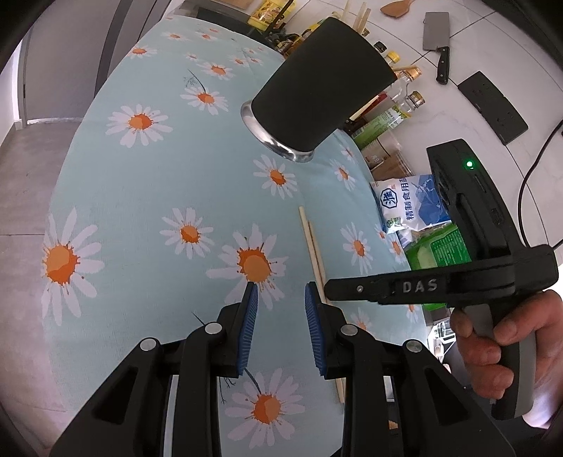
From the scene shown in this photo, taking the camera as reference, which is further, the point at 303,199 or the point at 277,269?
the point at 303,199

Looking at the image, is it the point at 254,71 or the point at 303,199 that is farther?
the point at 254,71

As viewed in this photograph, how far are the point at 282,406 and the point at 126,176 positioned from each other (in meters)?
0.196

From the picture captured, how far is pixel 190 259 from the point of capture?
13.1 centimetres

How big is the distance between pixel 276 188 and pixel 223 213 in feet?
0.231

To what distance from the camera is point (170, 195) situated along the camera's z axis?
0.456 feet

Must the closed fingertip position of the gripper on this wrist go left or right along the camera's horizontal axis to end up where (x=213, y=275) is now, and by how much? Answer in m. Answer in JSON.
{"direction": "left", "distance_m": 0.045}

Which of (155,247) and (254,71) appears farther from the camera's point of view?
(254,71)

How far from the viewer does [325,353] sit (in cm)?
7.0

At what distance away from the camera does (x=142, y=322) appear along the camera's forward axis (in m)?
0.095

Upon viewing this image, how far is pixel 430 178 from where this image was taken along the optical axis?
0.345 m

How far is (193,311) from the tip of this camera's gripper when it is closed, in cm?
5.7

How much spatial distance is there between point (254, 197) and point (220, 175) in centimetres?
3.6

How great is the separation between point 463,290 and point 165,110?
0.270 meters

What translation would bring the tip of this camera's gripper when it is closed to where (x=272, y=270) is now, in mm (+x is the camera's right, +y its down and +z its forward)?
(-8, -7, 38)

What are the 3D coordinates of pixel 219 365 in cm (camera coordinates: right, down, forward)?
(-2.2, 4.5, 6.3)

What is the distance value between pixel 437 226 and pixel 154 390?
0.438m

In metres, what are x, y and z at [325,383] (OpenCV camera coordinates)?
(0.035, 0.124, 0.148)

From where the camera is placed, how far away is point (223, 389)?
0.104 metres

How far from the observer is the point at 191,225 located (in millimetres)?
141

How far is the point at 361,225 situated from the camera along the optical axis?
29.7 cm

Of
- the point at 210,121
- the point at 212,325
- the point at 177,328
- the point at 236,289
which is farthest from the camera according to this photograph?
the point at 210,121

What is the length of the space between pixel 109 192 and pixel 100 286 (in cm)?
6.3

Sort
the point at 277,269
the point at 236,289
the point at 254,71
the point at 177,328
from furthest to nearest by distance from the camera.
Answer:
the point at 254,71
the point at 277,269
the point at 236,289
the point at 177,328

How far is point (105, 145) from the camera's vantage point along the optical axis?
115mm

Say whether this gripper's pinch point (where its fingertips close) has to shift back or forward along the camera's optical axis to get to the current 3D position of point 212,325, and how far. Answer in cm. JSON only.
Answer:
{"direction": "back", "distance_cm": 5.3}

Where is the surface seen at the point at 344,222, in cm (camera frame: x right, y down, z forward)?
(7.8, -1.6, 26.8)
